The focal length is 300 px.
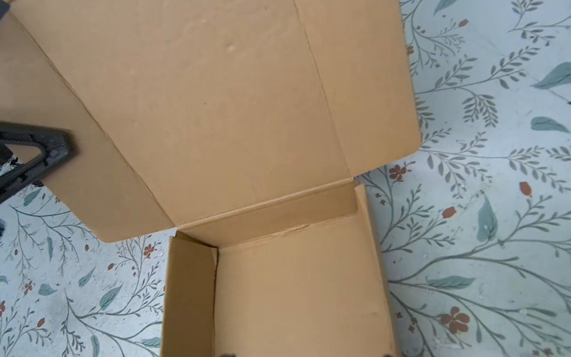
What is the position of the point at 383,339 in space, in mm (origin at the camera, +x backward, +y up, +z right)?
(-194, -102, 66)

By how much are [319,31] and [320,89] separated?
27mm

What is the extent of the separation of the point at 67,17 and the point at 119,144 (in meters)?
0.065

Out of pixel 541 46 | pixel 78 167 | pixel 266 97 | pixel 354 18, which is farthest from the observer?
pixel 541 46

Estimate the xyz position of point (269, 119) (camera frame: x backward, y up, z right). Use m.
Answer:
(-0.179, 0.032, -0.009)

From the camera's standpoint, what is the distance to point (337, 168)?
0.635 ft

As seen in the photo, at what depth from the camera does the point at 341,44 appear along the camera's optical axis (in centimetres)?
15.2

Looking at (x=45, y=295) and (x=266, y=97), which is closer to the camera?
(x=266, y=97)

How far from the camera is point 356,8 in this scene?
5.59 inches

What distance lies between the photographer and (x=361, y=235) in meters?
0.227

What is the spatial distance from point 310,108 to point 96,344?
29.6 cm

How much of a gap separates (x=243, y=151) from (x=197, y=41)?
6.1 centimetres

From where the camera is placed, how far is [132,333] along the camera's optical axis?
0.925ft

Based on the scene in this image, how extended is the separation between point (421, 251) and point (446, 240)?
0.060 feet

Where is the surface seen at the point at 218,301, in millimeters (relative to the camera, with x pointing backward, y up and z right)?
(-255, -98, -56)

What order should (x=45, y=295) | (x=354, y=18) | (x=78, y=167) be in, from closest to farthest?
(x=354, y=18), (x=78, y=167), (x=45, y=295)

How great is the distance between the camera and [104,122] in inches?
7.43

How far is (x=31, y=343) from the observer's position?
33.0 cm

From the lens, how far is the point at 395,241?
0.217m

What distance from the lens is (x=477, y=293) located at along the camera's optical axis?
183mm

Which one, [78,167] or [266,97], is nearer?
[266,97]

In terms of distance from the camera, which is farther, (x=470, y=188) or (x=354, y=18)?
(x=470, y=188)

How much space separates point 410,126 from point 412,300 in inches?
4.35
